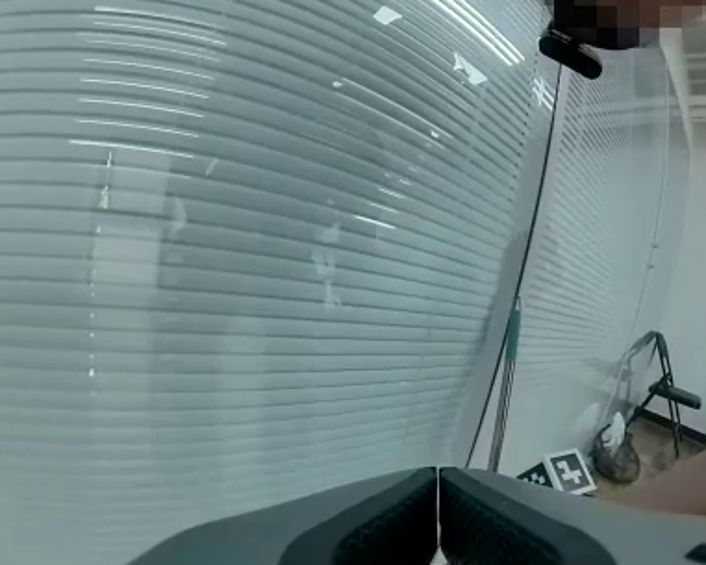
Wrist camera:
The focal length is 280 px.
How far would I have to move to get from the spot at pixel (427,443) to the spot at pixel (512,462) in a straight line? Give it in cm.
approx. 38.1 centimetres
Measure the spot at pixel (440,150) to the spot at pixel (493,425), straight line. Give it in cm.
approx. 54.1 centimetres
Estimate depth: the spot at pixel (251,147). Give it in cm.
approx. 28.0 centimetres
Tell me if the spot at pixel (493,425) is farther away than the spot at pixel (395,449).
yes
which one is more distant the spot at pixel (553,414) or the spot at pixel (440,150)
the spot at pixel (553,414)
